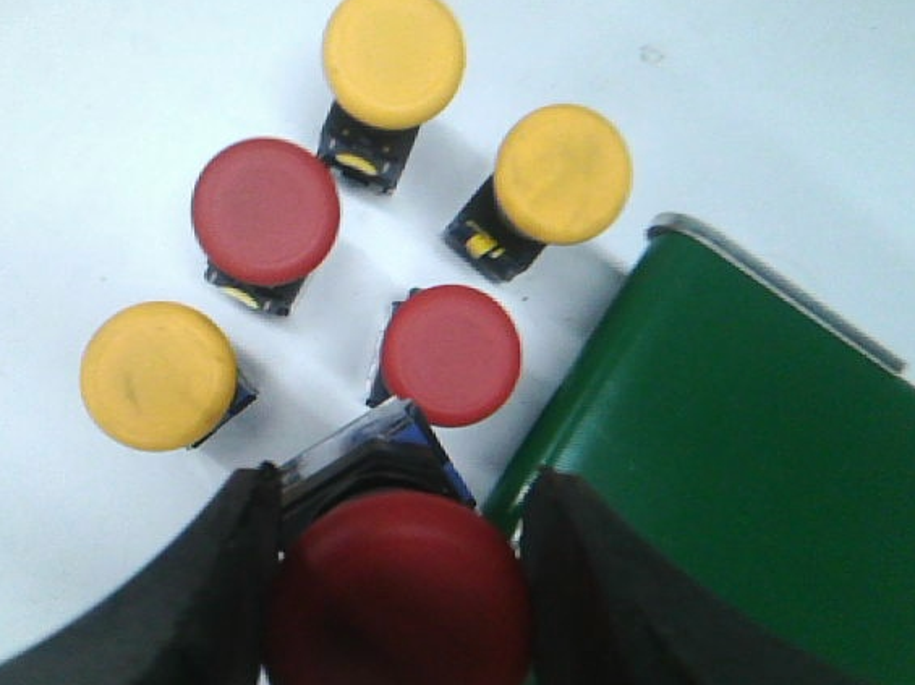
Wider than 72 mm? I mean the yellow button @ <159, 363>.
no
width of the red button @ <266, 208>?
3.7 cm
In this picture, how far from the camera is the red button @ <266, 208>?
20.5 cm
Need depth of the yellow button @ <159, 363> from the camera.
20.2 cm
